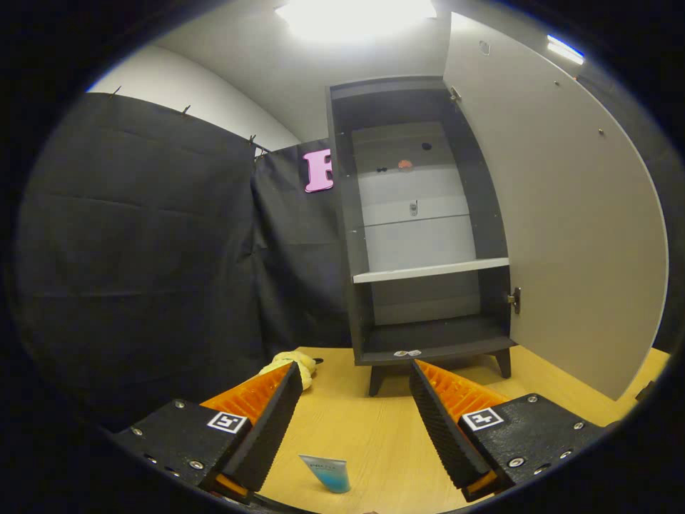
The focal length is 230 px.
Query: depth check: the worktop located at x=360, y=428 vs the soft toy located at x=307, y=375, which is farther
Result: The more distant is the soft toy.
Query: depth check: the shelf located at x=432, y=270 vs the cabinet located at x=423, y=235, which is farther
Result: The more distant is the cabinet.
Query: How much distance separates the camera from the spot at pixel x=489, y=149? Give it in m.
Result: Maybe 0.364m.
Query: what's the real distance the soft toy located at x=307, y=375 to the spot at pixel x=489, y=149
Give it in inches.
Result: 27.6in
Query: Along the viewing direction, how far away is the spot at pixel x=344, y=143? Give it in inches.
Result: Somewhere near 22.6in.
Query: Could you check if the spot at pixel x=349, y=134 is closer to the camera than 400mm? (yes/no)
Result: no
